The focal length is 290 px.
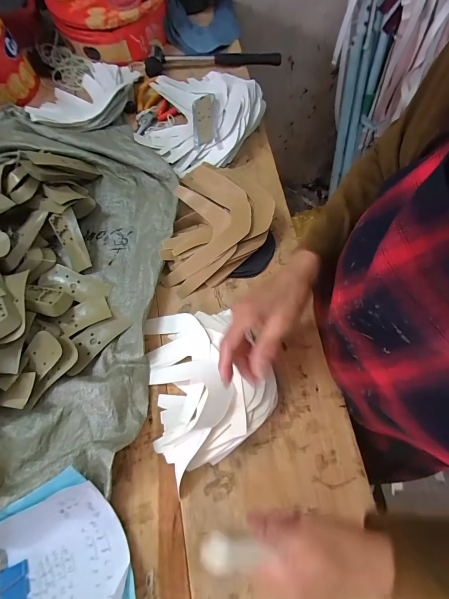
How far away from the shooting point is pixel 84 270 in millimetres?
449

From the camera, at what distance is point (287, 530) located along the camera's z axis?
0.255 meters

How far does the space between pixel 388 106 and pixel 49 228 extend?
0.904m

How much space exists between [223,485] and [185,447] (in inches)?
2.82

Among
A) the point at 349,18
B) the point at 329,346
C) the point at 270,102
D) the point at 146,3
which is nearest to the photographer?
the point at 329,346

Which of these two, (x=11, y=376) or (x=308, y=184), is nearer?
(x=11, y=376)

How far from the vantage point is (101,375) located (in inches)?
15.88

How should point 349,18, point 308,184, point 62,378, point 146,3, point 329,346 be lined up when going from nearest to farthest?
point 329,346 < point 62,378 < point 146,3 < point 349,18 < point 308,184

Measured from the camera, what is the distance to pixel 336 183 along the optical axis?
0.977 metres

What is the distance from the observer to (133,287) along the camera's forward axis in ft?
1.447

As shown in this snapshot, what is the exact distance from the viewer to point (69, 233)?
441 mm

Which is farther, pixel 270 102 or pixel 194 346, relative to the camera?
pixel 270 102

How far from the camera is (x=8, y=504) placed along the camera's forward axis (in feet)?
1.056

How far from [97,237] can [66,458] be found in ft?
1.052

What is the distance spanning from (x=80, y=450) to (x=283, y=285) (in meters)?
0.317

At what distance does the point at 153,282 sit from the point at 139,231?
0.106 m

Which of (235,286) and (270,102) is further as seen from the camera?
(270,102)

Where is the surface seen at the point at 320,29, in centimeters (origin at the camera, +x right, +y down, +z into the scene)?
(25.0, -69.7, 71.8)

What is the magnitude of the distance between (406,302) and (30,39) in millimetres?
908

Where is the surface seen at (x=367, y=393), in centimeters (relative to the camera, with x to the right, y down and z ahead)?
(13.7, 9.0, 27.3)

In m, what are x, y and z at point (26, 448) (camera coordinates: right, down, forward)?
(-0.256, 0.193, 0.380)

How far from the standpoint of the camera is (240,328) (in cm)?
29.3

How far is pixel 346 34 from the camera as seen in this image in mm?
685
